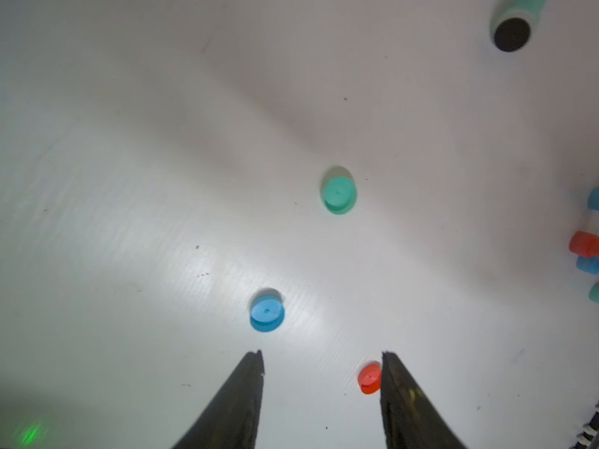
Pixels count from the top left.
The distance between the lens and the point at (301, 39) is 6in.
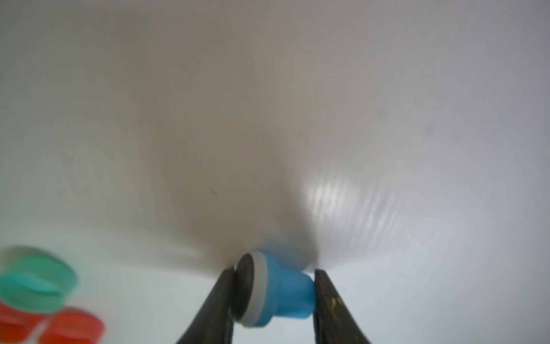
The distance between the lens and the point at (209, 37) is 2in.
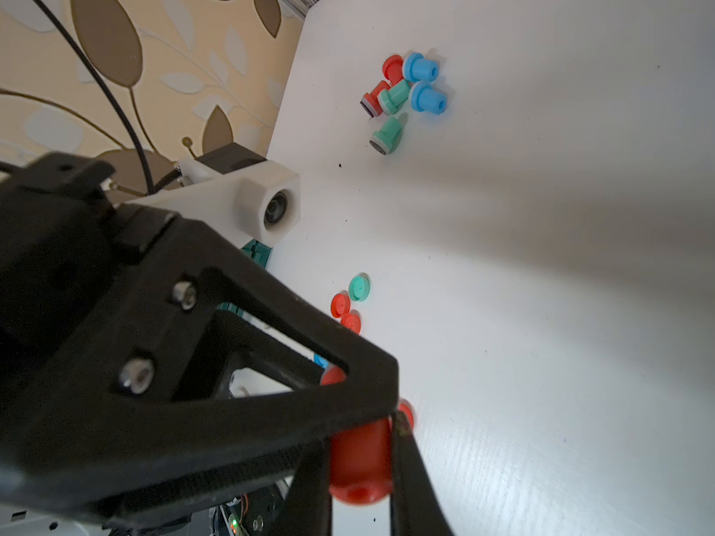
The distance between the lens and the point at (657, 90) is 7in.
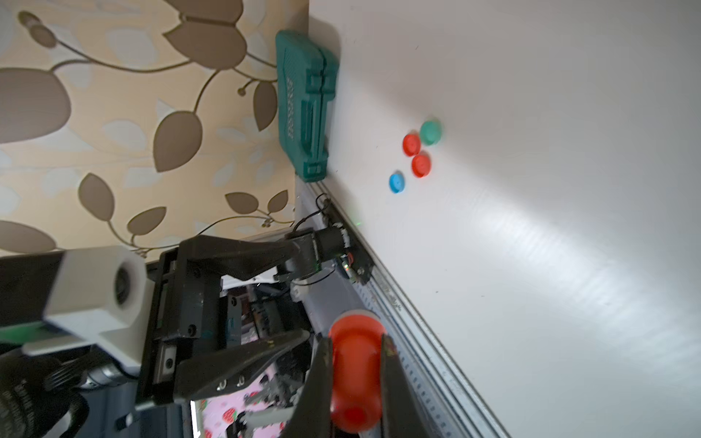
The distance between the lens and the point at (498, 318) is 10in.
